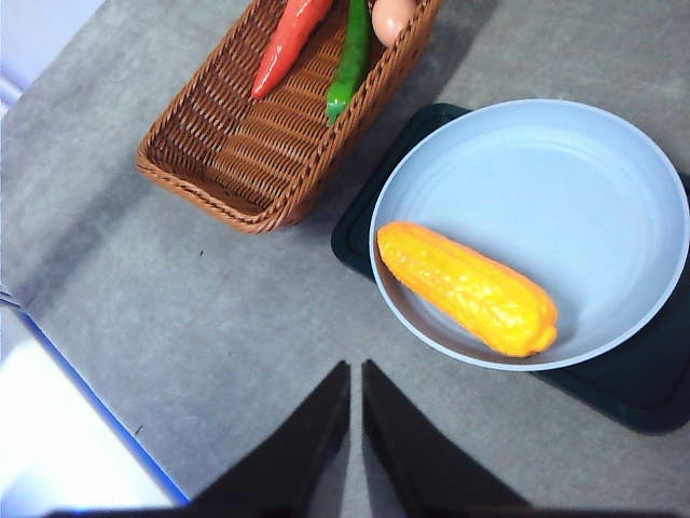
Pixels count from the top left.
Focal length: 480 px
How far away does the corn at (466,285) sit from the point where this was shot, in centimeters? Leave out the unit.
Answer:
29.4
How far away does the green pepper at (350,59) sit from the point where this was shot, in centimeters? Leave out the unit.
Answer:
42.8
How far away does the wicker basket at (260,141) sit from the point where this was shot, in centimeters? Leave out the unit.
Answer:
46.7
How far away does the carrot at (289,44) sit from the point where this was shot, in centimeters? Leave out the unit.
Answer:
47.4
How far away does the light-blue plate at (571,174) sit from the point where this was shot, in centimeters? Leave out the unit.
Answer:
34.5
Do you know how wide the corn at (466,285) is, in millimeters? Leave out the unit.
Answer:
45
